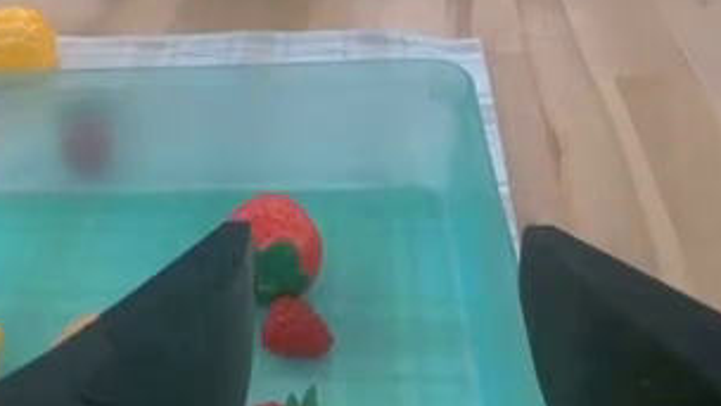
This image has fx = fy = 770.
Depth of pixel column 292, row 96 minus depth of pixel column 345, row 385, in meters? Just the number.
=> 0.057
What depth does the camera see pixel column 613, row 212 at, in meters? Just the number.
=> 0.377
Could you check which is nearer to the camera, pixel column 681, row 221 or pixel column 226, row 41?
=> pixel column 681, row 221
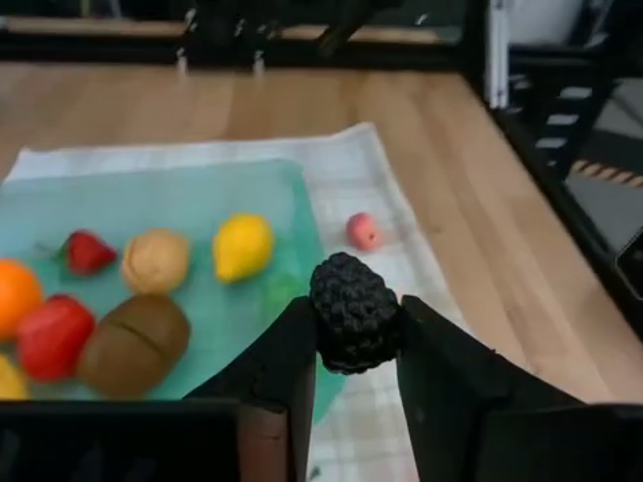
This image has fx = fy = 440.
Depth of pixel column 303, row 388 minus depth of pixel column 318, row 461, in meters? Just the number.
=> -0.159
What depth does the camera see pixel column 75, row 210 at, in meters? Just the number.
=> 0.321
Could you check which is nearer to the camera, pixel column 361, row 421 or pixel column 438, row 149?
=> pixel column 361, row 421
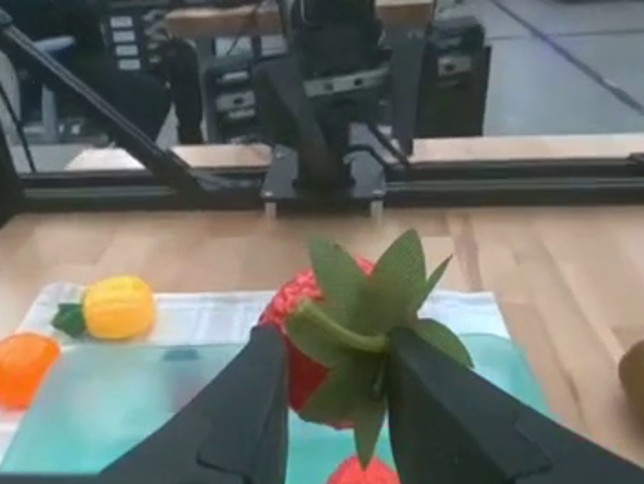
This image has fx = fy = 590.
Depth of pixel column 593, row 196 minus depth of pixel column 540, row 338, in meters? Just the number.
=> 0.175
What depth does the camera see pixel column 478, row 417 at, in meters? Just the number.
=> 0.073
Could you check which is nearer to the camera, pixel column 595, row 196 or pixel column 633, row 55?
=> pixel column 595, row 196
